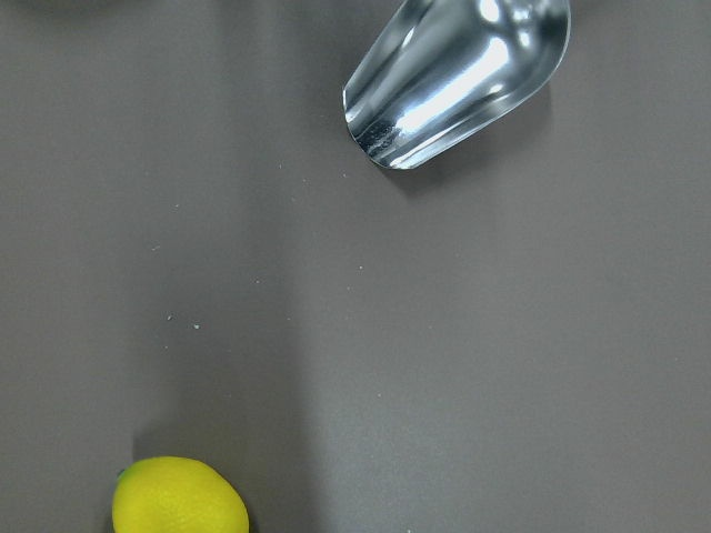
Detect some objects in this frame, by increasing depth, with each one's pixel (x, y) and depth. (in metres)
yellow lemon: [162, 494]; 0.302 m
shiny metal scoop: [439, 72]; 0.322 m

